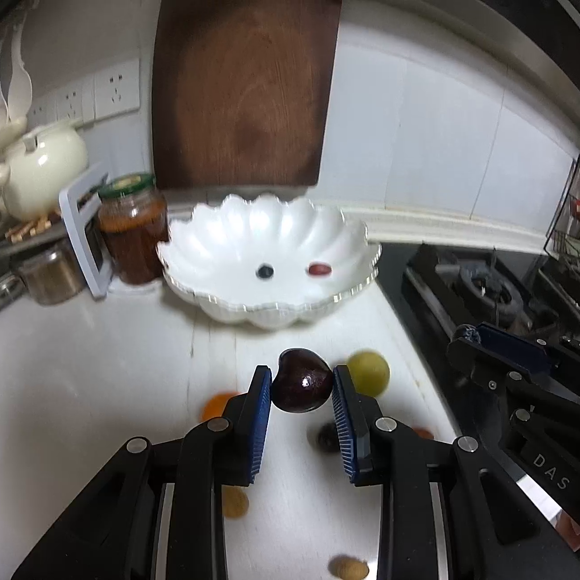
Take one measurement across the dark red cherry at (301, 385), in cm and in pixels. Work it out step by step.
True span ~ 2.9 cm
Opposite edges: (294, 413), (311, 351)
Apparent span = sqrt((311 - 294)**2 + (413 - 351)**2) = 64 px
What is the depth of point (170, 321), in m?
0.305
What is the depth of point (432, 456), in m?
0.063
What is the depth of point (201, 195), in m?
0.427
